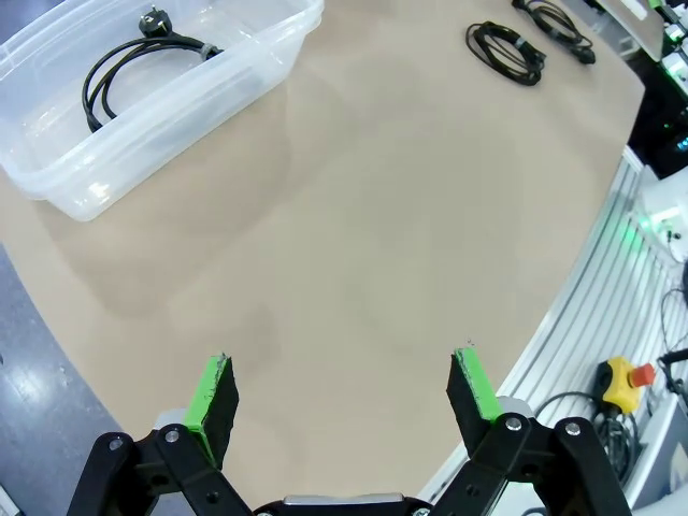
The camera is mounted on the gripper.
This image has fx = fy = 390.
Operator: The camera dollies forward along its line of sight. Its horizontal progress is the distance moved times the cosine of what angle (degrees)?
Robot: 67
